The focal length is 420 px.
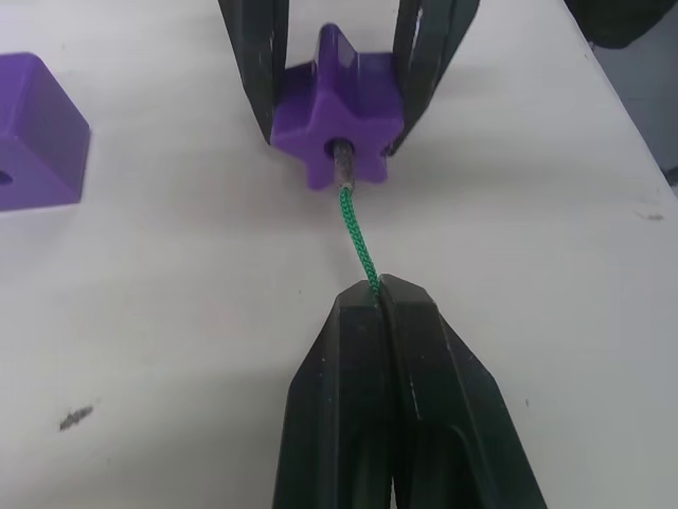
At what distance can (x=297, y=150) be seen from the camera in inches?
4.10

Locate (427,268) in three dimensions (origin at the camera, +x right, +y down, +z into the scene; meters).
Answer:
(0.024, 0.004, 0.114)

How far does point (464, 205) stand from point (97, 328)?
107 mm

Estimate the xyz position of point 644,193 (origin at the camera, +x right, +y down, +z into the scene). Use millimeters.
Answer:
(95, -19, 128)

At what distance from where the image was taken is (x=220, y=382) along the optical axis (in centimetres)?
10.0

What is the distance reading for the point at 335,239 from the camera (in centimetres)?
11.8

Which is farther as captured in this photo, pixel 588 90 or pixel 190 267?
pixel 588 90

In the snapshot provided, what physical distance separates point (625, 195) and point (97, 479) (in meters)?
0.16

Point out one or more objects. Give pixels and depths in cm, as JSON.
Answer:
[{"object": "block", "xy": [336, 107], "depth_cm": 9.5}]

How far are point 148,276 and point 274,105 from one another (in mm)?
57

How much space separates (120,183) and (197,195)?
0.085ft

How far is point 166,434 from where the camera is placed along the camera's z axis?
0.313ft

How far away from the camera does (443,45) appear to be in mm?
92

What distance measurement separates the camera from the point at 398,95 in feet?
0.33

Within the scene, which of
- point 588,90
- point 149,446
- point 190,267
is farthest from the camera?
point 588,90

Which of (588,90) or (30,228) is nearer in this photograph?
(30,228)

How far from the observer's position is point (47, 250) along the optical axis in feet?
0.39

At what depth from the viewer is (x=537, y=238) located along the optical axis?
120 millimetres
